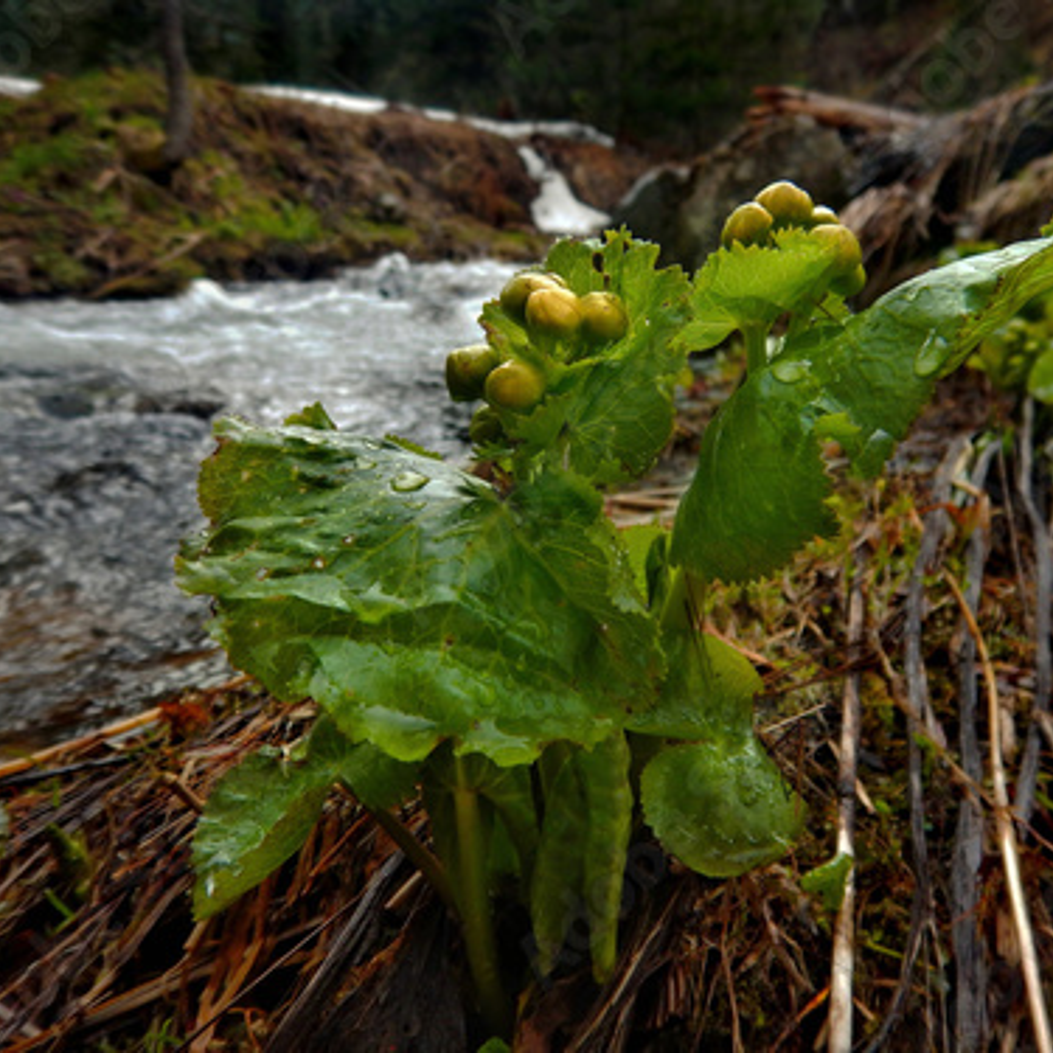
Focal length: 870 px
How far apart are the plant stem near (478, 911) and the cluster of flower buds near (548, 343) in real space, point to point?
About 12.1 centimeters.

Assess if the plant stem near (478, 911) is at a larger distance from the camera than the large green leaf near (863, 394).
Yes.

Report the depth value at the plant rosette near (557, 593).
About 17.5 centimeters.

